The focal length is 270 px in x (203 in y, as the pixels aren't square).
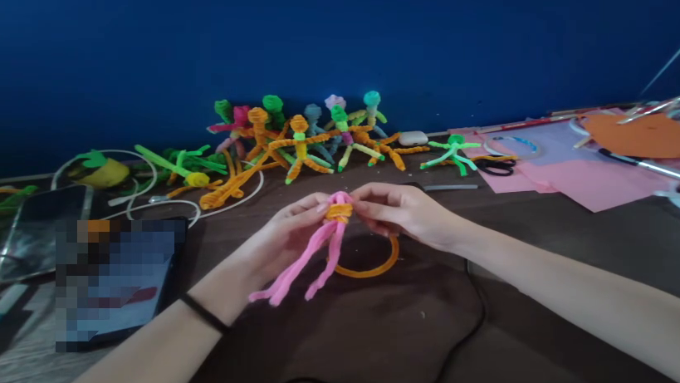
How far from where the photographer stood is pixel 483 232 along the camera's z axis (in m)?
0.22

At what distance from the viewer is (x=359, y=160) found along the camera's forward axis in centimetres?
44.2

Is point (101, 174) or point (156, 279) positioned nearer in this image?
point (156, 279)

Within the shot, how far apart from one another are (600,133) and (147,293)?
0.70 m

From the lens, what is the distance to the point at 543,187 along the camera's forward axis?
1.170 feet

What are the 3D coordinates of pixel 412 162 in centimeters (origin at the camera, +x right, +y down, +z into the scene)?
(12.3, -6.5, 43.3)

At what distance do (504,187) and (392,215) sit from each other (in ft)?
0.77

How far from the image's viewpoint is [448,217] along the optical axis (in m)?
0.23

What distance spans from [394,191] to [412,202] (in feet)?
0.08

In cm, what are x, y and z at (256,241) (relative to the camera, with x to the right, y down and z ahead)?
(-7.3, 5.8, 24.6)

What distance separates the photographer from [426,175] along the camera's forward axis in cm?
40.6

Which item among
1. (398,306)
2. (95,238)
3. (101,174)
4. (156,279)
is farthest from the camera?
(101,174)

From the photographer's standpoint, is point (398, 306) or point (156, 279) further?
point (156, 279)

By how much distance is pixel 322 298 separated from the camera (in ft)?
0.91

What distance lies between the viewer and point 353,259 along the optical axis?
0.943 ft

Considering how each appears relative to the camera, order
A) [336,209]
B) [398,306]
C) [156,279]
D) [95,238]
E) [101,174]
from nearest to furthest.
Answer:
[336,209] → [398,306] → [156,279] → [95,238] → [101,174]

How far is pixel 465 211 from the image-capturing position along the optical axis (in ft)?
1.13

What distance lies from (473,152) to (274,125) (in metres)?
0.34

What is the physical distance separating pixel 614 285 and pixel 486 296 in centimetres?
9.9

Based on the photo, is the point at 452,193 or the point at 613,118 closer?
the point at 452,193

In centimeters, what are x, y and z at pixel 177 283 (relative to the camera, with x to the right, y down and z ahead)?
(-16.8, 12.7, 30.3)

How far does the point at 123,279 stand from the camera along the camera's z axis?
11.68 inches

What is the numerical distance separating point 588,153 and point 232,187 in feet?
1.86
